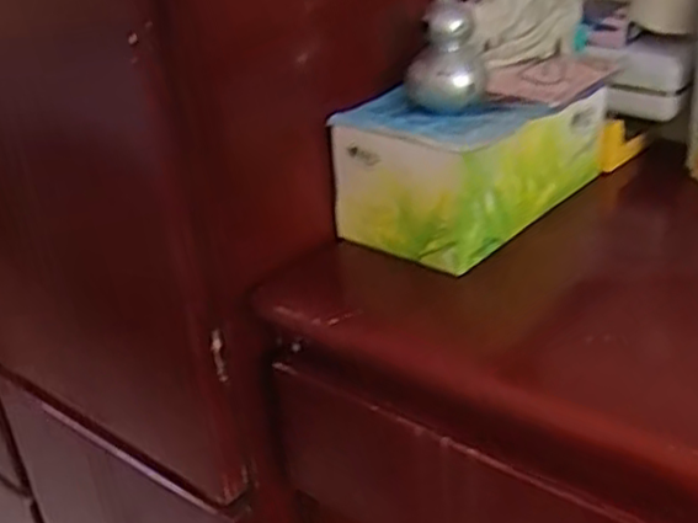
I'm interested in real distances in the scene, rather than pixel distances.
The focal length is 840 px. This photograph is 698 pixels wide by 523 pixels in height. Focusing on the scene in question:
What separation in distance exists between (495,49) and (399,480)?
0.40 m

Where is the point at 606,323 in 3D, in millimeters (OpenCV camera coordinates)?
(249, 60, 791)

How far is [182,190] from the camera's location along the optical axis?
1.28 m

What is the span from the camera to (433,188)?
0.61m

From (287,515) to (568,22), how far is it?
0.51m

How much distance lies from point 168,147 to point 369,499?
1.979 ft

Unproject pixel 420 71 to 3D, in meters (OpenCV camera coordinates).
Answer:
(0.057, -0.152, 0.668)

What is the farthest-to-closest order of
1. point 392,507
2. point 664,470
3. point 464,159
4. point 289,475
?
point 392,507 → point 289,475 → point 464,159 → point 664,470

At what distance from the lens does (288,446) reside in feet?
2.31

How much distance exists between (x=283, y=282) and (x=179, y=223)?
2.483ft

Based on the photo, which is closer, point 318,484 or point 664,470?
point 664,470

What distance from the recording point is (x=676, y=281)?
78.2 centimetres

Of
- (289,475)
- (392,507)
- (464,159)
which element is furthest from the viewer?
(392,507)

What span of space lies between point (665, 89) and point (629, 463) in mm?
437

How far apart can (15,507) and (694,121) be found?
150.1 cm

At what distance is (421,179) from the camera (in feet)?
2.01

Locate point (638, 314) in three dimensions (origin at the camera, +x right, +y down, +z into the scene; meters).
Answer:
(0.281, 0.052, 0.792)

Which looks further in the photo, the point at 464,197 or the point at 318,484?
the point at 318,484

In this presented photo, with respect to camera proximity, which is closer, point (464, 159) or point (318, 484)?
point (464, 159)

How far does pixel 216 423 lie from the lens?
0.70m

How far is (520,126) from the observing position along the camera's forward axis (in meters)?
0.63

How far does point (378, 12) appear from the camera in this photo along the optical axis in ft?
2.87

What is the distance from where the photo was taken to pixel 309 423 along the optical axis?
0.70m
